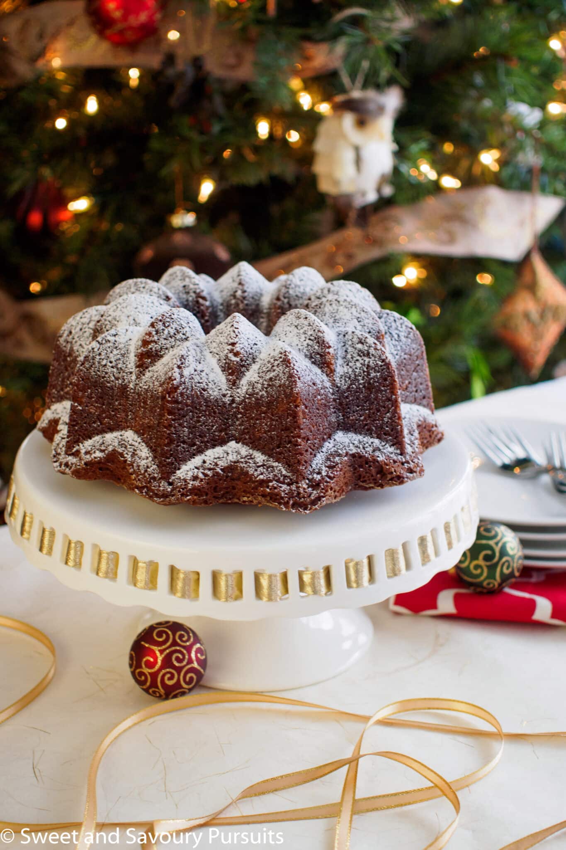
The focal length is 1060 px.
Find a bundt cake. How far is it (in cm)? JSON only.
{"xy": [242, 392], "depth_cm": 60.1}
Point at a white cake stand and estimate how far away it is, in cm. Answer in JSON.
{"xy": [250, 560], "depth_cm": 56.2}
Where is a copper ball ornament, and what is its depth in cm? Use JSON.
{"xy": [183, 254], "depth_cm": 105.4}
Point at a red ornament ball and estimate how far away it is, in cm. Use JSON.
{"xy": [167, 660], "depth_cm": 61.5}
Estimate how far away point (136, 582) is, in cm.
57.0
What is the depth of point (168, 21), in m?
0.980
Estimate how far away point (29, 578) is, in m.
0.737
